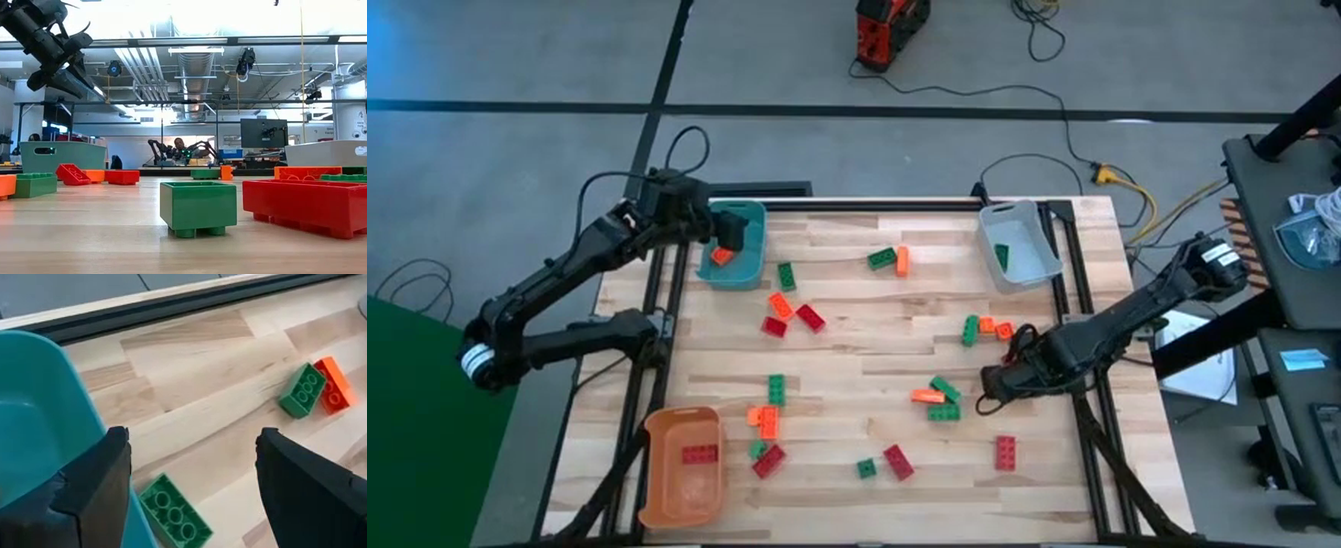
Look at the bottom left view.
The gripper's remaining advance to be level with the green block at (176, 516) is 5 in.
